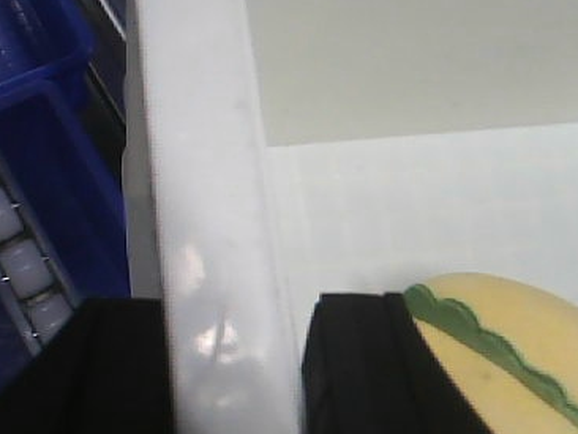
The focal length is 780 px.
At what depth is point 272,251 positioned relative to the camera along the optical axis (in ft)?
0.325

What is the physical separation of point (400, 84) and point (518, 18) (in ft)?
0.181

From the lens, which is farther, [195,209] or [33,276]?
[33,276]

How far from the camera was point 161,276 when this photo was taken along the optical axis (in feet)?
0.311

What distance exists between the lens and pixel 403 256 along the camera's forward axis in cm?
34.1

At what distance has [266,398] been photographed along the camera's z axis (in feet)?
0.297

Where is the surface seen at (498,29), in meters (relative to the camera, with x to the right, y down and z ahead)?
(0.077, -0.069, 0.291)

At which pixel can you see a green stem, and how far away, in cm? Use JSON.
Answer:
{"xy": [501, 360], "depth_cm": 27.4}

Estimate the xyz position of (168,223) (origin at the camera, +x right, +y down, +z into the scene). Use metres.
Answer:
(-0.015, 0.001, 0.099)

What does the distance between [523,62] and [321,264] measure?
11.7 centimetres

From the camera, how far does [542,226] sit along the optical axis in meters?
0.359

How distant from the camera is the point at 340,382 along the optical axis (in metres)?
0.087

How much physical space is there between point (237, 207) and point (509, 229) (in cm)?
27.4

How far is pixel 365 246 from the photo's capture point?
34.3cm

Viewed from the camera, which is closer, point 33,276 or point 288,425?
point 288,425

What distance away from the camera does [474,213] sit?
0.357 meters

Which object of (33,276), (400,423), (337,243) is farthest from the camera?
(33,276)

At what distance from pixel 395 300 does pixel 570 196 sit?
0.290m
